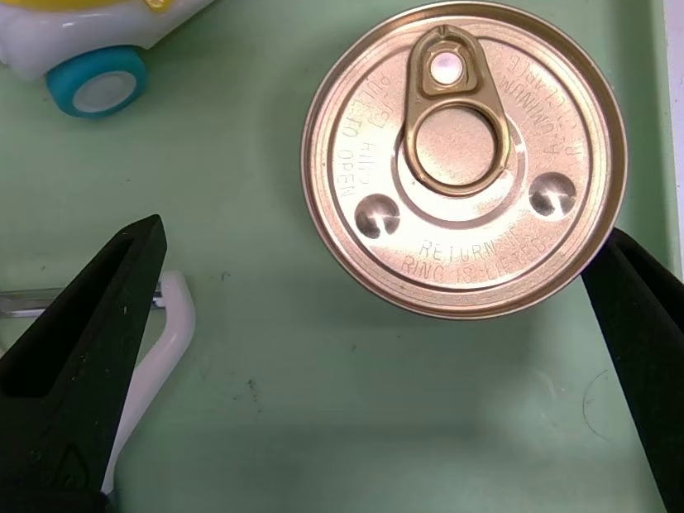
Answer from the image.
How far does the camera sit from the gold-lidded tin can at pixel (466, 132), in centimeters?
Its depth is about 11.3 cm.
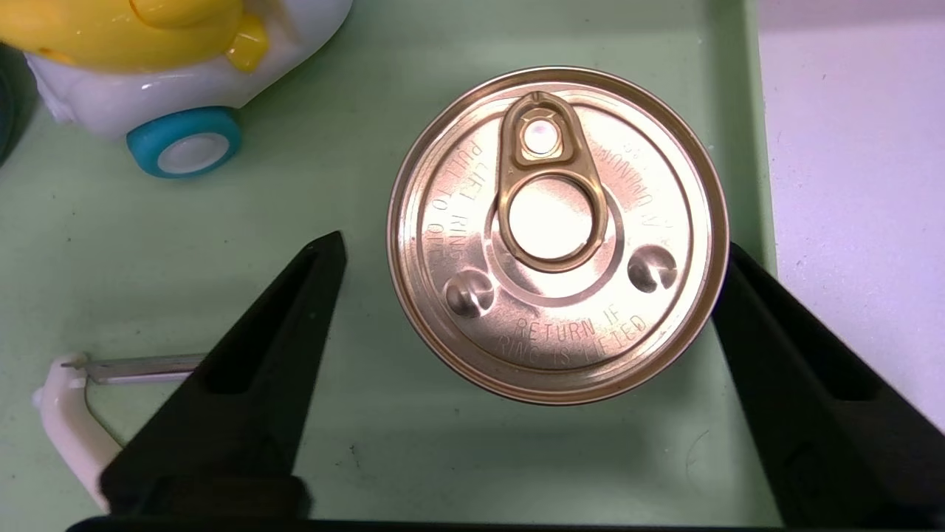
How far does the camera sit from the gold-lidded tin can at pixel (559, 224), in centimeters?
Its depth is about 9.6 cm.
